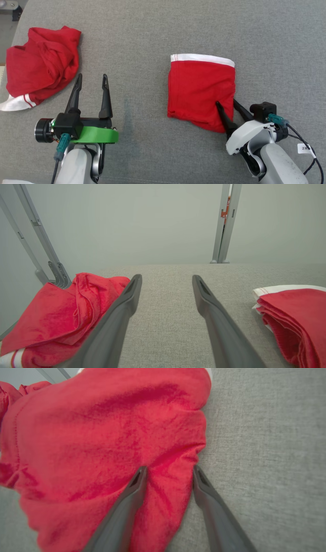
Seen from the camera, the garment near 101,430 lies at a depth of 100 mm.
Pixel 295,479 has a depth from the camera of 70 mm.
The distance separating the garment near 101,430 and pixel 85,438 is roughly 13 mm.
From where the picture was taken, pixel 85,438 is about 99 mm away.
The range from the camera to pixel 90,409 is 97 mm.
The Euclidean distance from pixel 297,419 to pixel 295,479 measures 45 mm.
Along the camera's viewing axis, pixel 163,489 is 92 mm out.
